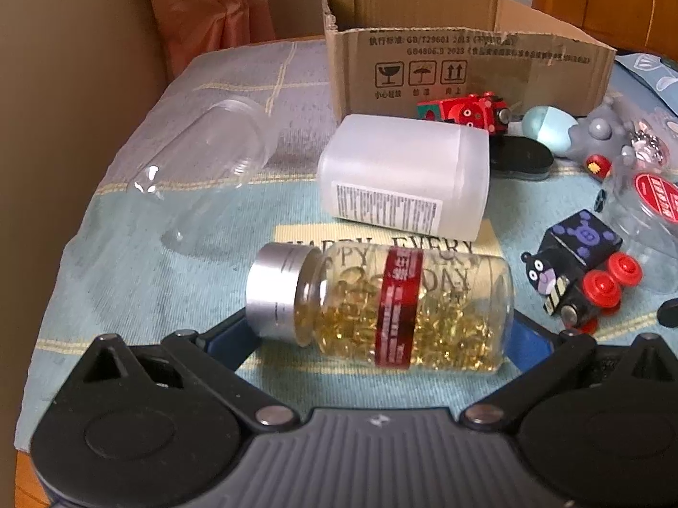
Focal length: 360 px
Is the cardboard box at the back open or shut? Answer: The cardboard box is open at the top.
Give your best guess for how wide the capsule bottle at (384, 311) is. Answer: 0.042 metres
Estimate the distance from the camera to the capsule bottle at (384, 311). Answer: 0.112 metres
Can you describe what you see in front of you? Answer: My black gripper is around a clear bottle of golden capsules with a silver cap, over a cloth-covered surface with a white container, small toys, clear plastic pieces and a cardboard box behind it.
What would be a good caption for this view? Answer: A robot gripper with a clear bottle of golden capsules between its jaws.
